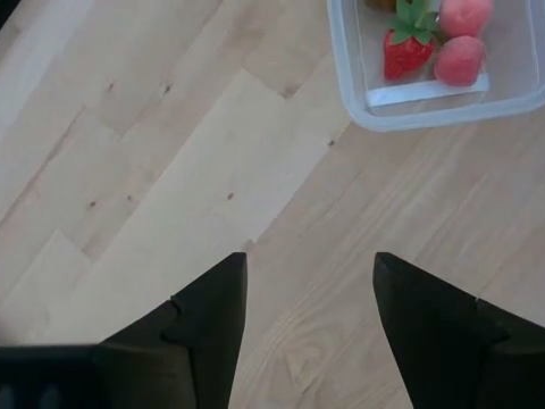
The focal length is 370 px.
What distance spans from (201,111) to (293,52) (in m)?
0.08

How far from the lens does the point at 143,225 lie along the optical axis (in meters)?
0.29

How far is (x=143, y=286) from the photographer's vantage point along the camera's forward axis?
0.29 meters

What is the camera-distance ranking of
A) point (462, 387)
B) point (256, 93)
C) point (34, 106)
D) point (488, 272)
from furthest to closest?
point (34, 106) → point (256, 93) → point (488, 272) → point (462, 387)

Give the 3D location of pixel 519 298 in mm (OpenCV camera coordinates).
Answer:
(163, 62, 235)

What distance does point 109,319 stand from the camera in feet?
0.96

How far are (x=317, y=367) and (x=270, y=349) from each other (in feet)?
0.12

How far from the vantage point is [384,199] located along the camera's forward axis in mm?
256

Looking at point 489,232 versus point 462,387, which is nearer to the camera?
point 462,387

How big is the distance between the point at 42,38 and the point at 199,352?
14.20 inches

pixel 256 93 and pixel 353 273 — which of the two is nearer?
pixel 353 273

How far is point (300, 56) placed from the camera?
0.902 ft

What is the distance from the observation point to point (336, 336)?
0.26 m

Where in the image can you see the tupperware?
[533,84]

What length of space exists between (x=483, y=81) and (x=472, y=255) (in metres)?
0.12

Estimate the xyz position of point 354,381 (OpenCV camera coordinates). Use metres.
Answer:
(0.058, 0.123, 0.253)

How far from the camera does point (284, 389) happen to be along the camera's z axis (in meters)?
0.26

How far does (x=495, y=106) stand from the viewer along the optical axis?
0.650 ft
